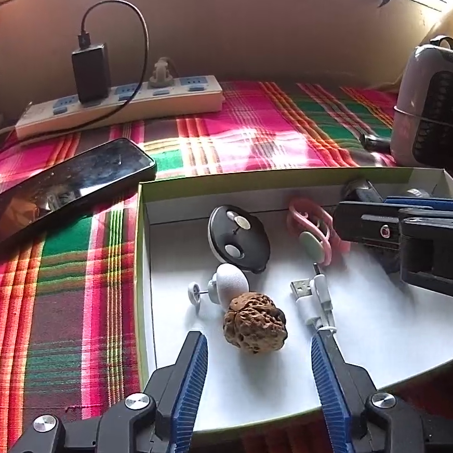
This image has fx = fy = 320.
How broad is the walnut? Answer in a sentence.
The true width of the walnut is 2.9 cm.
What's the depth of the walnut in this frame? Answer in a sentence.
Seen from the camera, the walnut lies at a depth of 13.5 cm.
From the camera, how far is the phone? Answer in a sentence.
The phone is at a depth of 23.3 cm.
